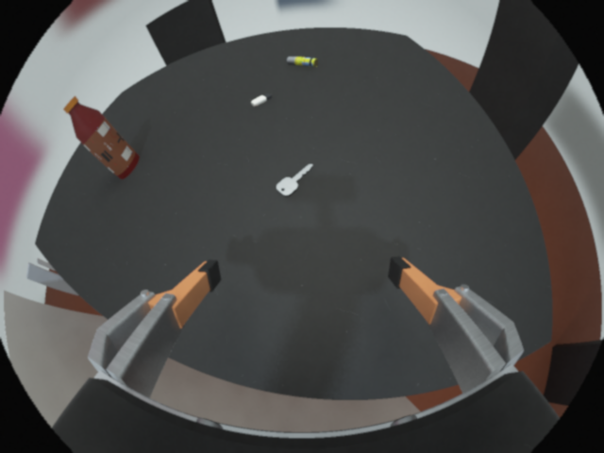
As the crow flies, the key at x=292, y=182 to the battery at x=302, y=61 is 33.4 centimetres.
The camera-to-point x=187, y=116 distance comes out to 31.6 centimetres.
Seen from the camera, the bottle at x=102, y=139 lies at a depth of 19.1 centimetres.
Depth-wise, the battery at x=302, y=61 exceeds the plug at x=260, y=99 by 4.9 centimetres.
